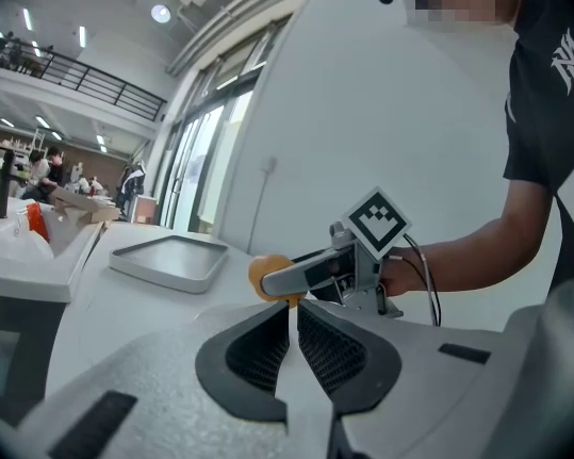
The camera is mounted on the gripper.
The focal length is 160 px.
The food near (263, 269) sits 21 centimeters from the camera.
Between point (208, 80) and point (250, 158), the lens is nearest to point (250, 158).
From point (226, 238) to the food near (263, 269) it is 88 centimeters.
